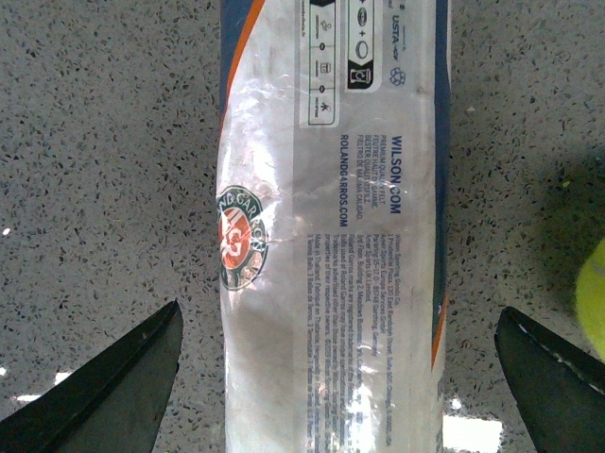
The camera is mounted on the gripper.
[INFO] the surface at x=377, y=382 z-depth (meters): 0.097
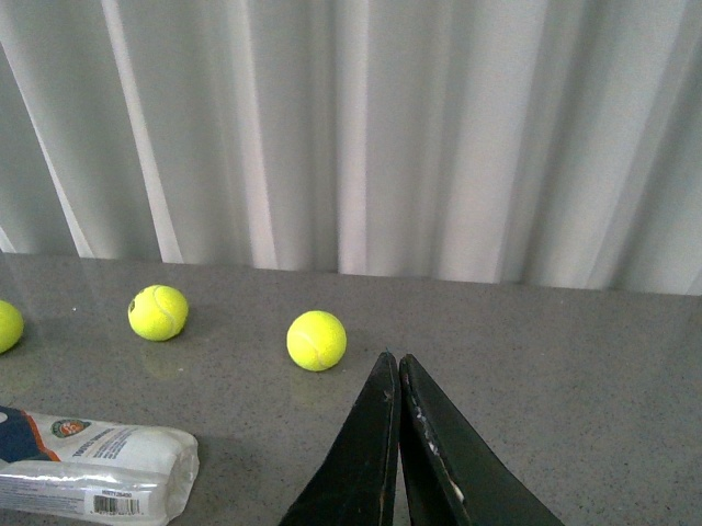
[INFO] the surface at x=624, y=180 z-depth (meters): 0.589
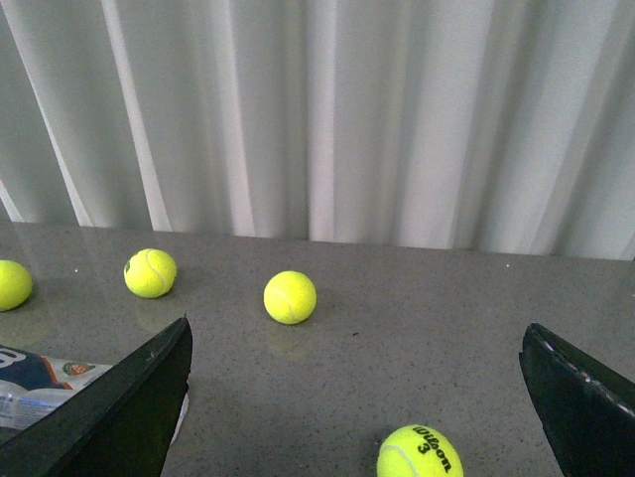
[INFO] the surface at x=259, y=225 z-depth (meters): 0.726
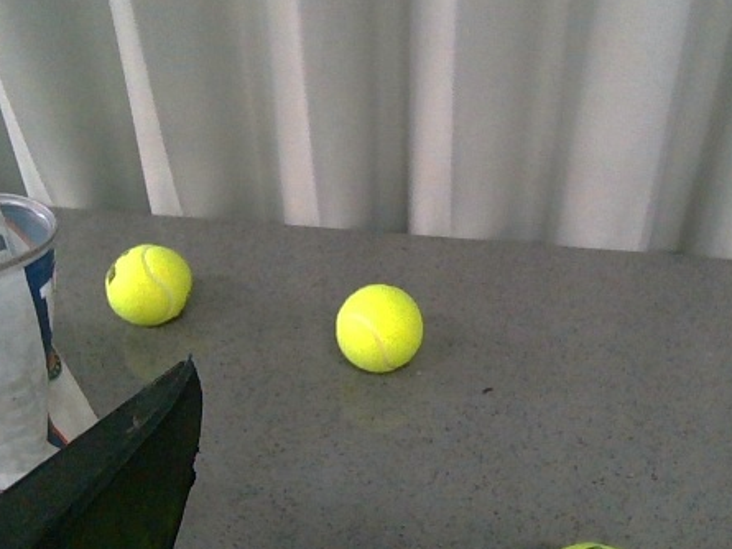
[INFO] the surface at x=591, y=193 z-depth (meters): 0.670
